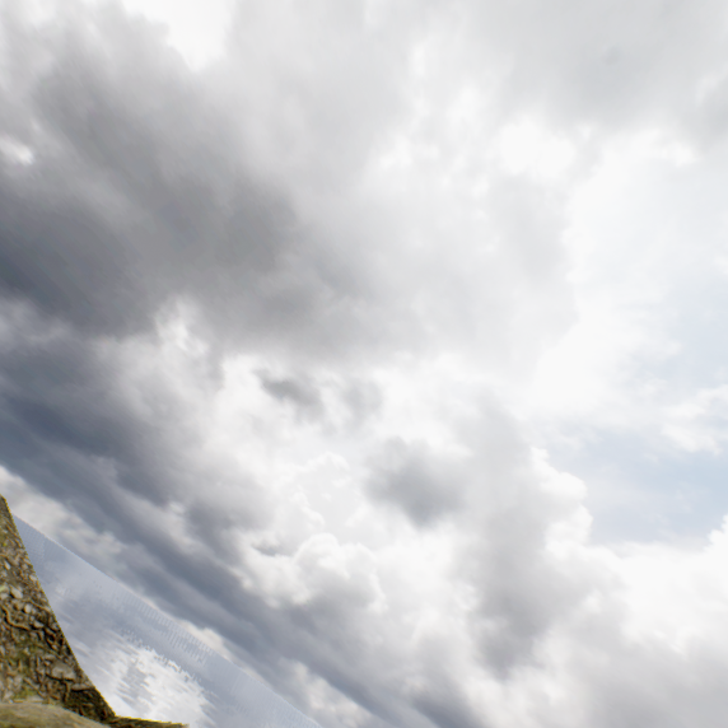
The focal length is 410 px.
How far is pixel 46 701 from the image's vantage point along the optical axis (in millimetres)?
28602

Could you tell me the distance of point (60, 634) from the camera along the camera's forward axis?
111 ft

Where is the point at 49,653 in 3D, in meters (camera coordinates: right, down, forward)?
(-25.42, 23.39, 31.74)

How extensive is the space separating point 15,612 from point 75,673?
23.1 feet

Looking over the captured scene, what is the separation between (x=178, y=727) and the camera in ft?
98.3

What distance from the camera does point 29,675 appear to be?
29.5 meters

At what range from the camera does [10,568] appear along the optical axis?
35191mm

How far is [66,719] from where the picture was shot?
574 inches

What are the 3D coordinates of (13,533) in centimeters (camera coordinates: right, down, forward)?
(-3458, 1682, 3893)

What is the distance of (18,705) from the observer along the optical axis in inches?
575

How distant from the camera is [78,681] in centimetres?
3146

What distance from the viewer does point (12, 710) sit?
1387 cm

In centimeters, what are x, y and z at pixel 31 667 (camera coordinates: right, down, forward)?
(-2538, 2317, 2995)
